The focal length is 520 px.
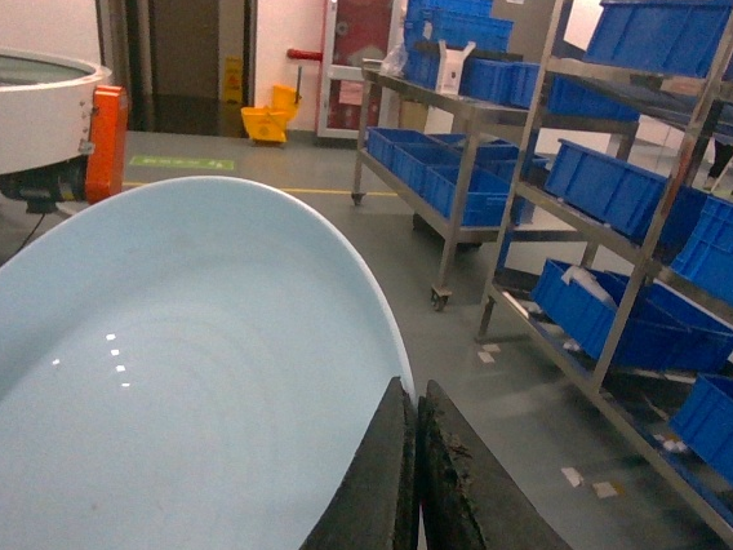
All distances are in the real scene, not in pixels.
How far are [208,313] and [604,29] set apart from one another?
1.772m

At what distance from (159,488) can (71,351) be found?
5.8 cm

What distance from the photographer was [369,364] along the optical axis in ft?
0.401

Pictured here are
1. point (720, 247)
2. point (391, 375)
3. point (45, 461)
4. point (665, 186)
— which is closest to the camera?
point (391, 375)

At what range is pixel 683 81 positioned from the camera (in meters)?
1.241

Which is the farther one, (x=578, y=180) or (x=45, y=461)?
(x=578, y=180)

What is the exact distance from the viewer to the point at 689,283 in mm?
1163

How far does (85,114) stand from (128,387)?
201.6 centimetres

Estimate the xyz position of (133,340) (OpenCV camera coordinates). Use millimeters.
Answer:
(-72, 20, 159)

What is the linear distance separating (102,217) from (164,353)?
0.047m

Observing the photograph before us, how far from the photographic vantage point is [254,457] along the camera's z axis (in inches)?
5.04

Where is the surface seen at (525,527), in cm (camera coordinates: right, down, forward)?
(2.0, 3.2, 6.5)

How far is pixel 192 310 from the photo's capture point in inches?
6.21

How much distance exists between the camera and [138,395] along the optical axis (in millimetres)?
150

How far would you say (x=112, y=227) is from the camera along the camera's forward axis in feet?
0.529

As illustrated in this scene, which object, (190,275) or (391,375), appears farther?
(190,275)

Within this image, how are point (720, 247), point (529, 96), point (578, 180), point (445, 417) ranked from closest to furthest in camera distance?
point (445, 417)
point (720, 247)
point (578, 180)
point (529, 96)

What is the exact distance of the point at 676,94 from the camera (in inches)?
50.41

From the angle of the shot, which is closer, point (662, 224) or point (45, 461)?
point (45, 461)

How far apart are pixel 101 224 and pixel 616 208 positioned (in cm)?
158.2

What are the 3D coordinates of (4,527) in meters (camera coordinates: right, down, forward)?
(-0.097, 0.068, 0.137)

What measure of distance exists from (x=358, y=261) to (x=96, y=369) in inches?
3.69

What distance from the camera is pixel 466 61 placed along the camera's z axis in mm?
2595
